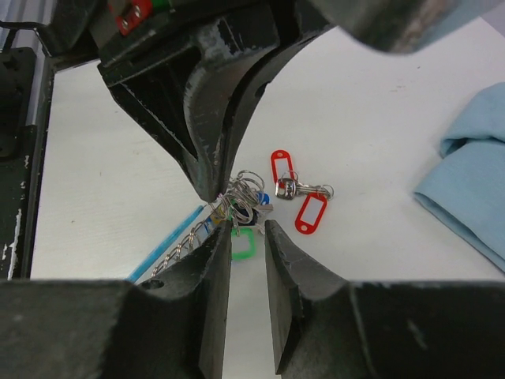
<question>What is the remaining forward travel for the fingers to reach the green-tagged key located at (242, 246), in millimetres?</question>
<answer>60 millimetres</answer>
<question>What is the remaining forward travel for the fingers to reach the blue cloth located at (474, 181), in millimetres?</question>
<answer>112 millimetres</answer>
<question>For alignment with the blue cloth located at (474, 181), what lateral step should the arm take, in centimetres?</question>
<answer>right: 21.9 centimetres</answer>
